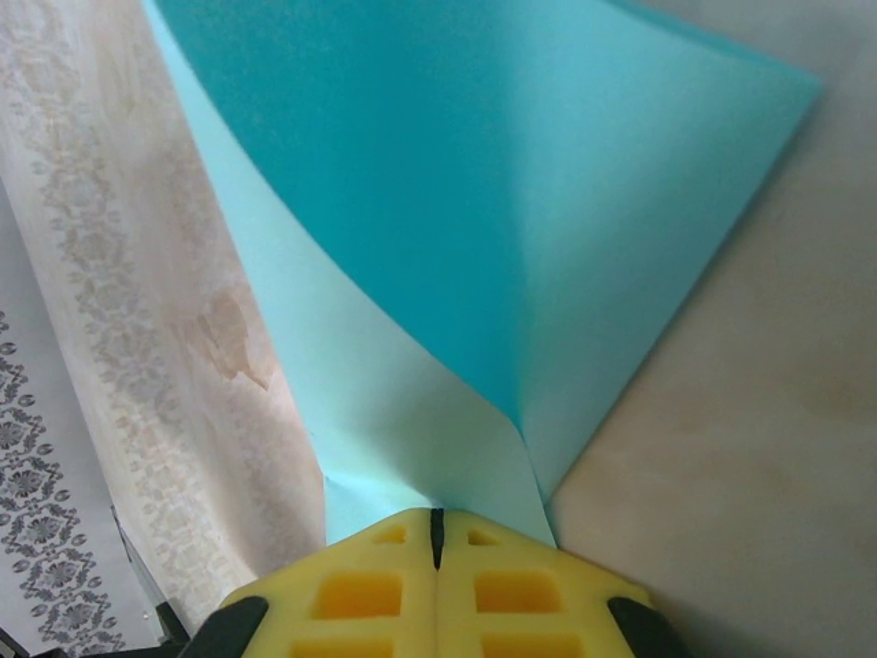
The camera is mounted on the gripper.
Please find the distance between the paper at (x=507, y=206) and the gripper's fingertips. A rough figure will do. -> The fingertips are 6 cm from the paper at (x=507, y=206).
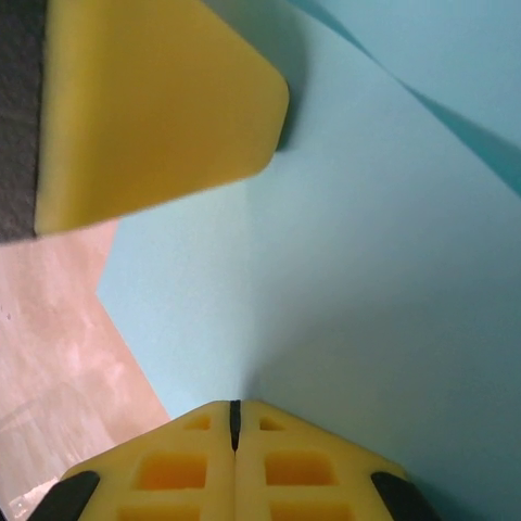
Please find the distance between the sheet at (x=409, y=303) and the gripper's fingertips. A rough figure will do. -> The fingertips are 5 cm from the sheet at (x=409, y=303).
